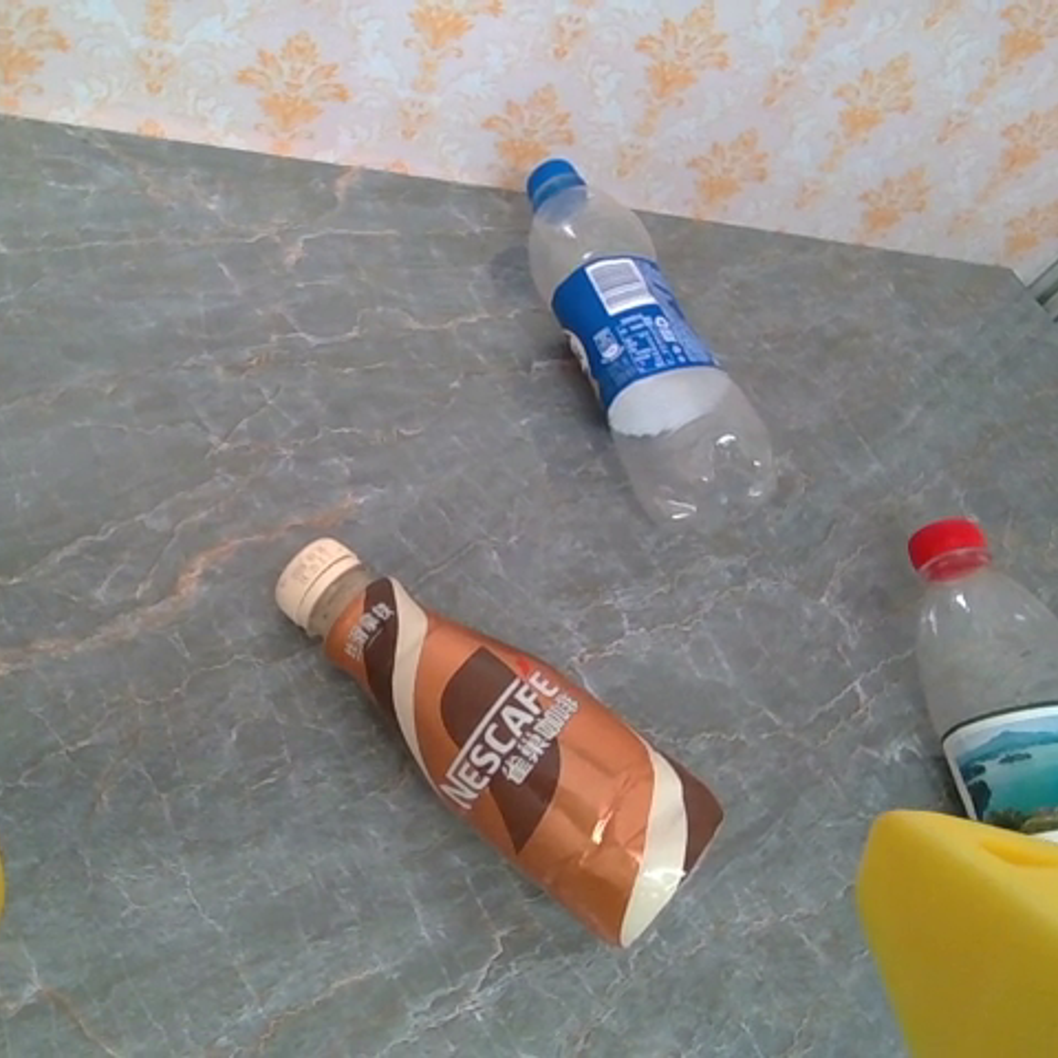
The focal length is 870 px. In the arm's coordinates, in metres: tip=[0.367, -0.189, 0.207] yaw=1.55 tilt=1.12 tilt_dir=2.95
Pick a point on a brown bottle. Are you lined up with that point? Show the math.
Brown bottle: at (505, 761)
Where the gripper would land if it went straight down: (209, 1048)
Error right in the image ≈ 0.071 m
Error up in the image ≈ 0.074 m
Image right, in the arm's axes = (cos(yaw), sin(yaw)) = (cos(1.55), sin(1.55)) = (0.021, 1.000)
Image up, in the arm's axes = (-sin(yaw), cos(yaw)) = (-1.000, 0.021)
Move = error right · image right + error up · image up = 0.071 · (0.021, 1.000) + 0.074 · (-1.000, 0.021) = (-0.073, 0.073) m
Goal = tip + move = (0.367, -0.189) + (-0.073, 0.073) = (0.294, -0.116) m
Length of the move = √((-0.073)² + 0.073²) = 0.103 m
Lined up (within 0.02 m)? 0.103 ≥ 0.02, so no
